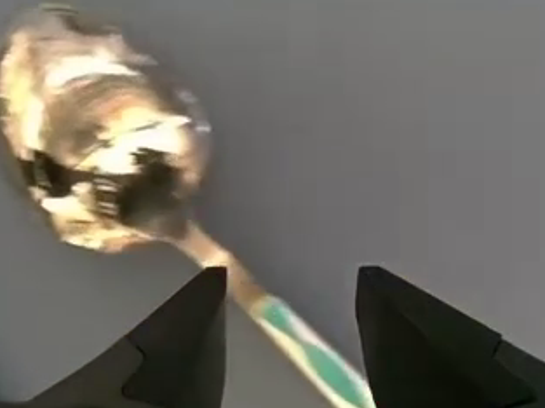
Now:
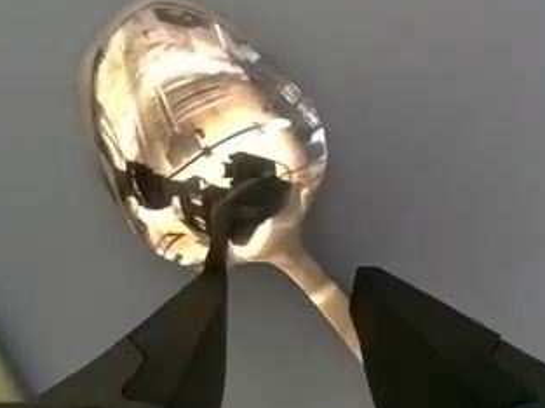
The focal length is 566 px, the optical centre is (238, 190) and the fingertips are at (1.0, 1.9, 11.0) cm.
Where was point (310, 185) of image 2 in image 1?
[198, 170]
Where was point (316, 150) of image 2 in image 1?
[201, 139]
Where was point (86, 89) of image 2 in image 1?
out of view
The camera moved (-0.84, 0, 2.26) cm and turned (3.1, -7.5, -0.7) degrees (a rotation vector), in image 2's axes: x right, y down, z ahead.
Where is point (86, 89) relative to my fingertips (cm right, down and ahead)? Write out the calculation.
Same point in image 1: out of view, so can't triangulate
Estimated depth: about 11.9 cm
Right of the camera = (x - centre x) * depth / focal length = (86 - 238) * 11.9 / 566 = -3.2 cm
Down from the camera = (y - centre y) * depth / focal length = (89 - 190) * 11.9 / 566 = -2.1 cm
From the fingertips = (right, down, depth) - fingertips = (-3.2, -2.1, 11.9) - (1.0, 1.9, 11.0) = (-4.2, -4.0, 0.9) cm
Between the fingers? no
